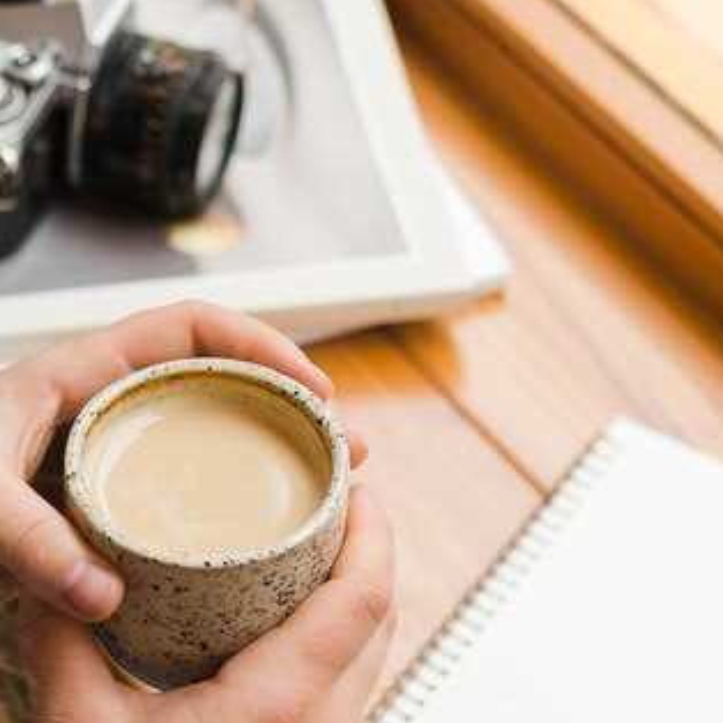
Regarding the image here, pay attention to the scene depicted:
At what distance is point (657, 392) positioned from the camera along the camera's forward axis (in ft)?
2.77

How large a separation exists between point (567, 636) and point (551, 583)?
1.0 inches

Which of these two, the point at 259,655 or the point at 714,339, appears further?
the point at 714,339

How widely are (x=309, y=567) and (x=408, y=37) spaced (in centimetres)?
45

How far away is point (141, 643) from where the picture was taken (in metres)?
0.61

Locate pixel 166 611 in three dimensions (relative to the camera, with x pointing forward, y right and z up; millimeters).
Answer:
(594, -61, -79)

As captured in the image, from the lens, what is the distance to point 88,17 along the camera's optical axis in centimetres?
85

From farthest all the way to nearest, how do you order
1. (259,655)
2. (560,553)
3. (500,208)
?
(500,208) → (560,553) → (259,655)

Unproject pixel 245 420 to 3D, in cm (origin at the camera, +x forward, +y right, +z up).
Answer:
(63, -4, -2)

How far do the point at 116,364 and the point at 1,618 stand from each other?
108mm

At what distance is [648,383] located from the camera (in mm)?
846

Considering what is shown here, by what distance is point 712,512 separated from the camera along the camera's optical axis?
0.78 m

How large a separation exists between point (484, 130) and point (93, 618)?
17.1 inches

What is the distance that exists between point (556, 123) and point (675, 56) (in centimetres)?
7

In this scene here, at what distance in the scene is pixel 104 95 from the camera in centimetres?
83

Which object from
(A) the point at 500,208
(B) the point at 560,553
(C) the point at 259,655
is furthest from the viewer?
(A) the point at 500,208

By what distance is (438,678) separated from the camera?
727mm

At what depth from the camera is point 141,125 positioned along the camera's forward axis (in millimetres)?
827

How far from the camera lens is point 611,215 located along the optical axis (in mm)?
911

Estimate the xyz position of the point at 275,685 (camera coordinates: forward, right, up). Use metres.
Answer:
(0.61, -0.03, -0.10)

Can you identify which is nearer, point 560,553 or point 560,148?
point 560,553

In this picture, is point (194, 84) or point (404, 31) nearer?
point (194, 84)

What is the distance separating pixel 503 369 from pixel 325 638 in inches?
10.2
